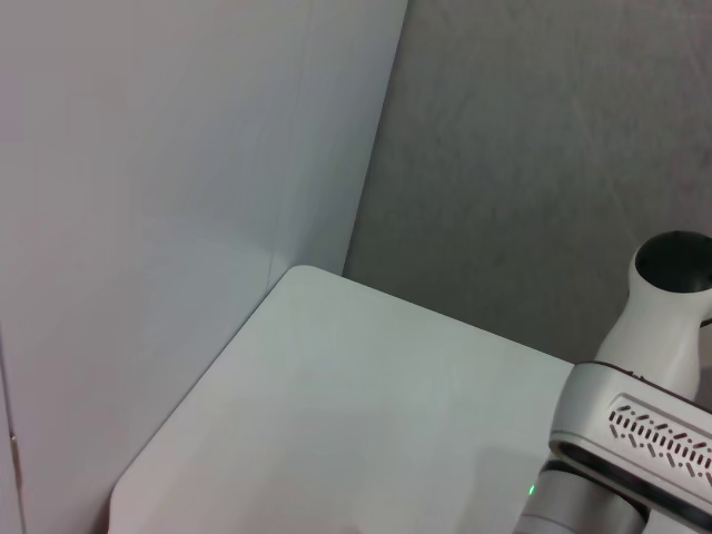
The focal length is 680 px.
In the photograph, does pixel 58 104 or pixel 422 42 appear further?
pixel 422 42

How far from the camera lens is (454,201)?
1086 millimetres

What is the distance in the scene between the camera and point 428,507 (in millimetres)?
593

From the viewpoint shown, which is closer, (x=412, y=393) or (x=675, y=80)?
(x=412, y=393)

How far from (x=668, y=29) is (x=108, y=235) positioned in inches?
30.34

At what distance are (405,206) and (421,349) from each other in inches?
16.09

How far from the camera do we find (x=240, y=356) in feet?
2.273

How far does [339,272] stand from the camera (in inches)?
45.54

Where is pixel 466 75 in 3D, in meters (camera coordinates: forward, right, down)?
(0.968, 0.168, -0.278)

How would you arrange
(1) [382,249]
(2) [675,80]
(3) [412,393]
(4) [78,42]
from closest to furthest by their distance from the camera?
(4) [78,42]
(3) [412,393]
(2) [675,80]
(1) [382,249]

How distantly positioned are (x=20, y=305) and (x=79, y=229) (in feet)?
0.173

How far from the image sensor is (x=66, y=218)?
0.370m

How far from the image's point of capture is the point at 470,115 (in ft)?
3.280

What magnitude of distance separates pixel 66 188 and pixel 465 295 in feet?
2.952

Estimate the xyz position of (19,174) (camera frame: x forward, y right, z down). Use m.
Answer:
(0.324, -0.156, -0.045)

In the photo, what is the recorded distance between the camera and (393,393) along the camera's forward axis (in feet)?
2.275

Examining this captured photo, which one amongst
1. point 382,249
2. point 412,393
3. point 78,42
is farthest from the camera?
point 382,249

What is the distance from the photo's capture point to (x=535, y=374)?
75.8 centimetres

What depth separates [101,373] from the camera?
0.466 meters

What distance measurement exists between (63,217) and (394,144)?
2.440ft

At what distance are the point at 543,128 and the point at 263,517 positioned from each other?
687 mm

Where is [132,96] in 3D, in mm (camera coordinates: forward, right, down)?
(390, -123, -99)

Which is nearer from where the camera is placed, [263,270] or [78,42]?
[78,42]
